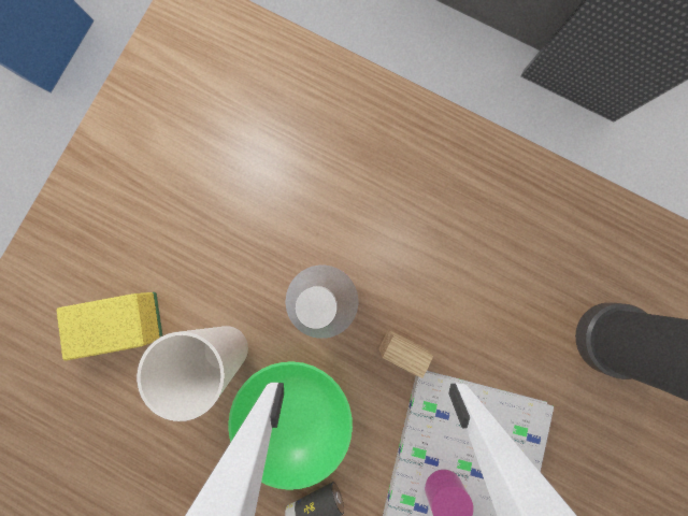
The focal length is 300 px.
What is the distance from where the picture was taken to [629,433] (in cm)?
37.0

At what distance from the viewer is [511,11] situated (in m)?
1.27

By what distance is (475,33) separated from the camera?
4.526 ft

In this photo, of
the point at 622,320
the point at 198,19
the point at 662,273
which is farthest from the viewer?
the point at 198,19

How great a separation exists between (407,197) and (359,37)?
53.91 inches

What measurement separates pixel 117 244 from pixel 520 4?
1.67m

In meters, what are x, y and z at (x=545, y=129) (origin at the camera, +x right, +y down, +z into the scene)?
(0.907, -0.578, 1.350)

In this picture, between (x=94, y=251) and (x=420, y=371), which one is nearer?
(x=420, y=371)

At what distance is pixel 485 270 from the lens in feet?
1.26

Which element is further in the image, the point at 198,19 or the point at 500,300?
the point at 198,19

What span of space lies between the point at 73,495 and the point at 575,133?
6.203 feet

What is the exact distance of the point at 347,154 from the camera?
39.4cm

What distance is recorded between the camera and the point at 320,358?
380 millimetres

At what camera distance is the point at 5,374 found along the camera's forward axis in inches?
15.08

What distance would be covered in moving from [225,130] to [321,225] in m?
0.18

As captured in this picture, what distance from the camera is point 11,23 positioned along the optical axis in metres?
1.16

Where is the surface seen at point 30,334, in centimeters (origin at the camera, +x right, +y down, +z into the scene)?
(-40.3, 9.9, 38.5)
